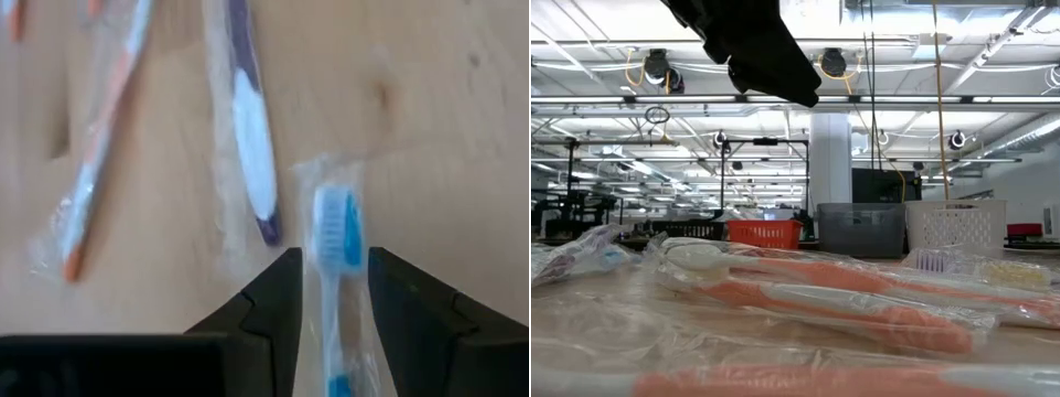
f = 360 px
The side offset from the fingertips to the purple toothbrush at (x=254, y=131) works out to 2.9 cm left.
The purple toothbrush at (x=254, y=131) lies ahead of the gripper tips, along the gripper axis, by 4.8 cm.
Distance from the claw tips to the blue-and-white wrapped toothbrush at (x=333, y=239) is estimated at 1.4 cm.
